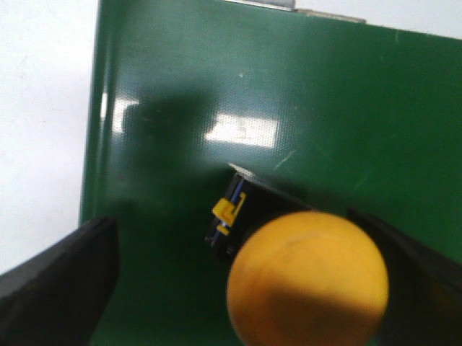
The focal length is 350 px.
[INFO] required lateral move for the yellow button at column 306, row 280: right
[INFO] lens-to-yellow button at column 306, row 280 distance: 8.5 cm
